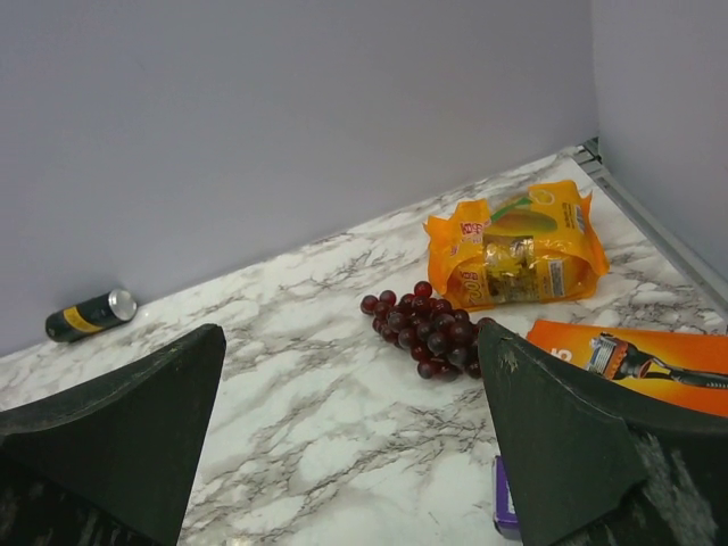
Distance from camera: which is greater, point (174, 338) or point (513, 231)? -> point (174, 338)
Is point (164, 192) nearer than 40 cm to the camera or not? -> no
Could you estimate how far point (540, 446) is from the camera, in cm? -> 9.6
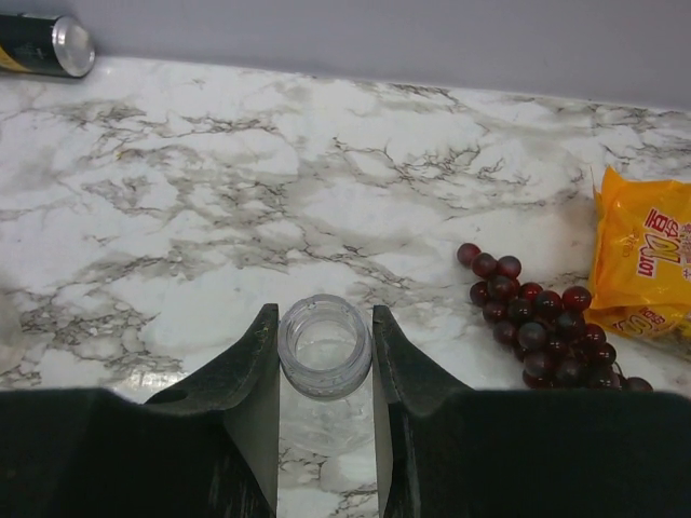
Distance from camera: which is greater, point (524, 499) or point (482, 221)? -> point (482, 221)
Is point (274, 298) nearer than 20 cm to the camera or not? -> no
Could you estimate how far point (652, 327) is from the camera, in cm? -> 31.7
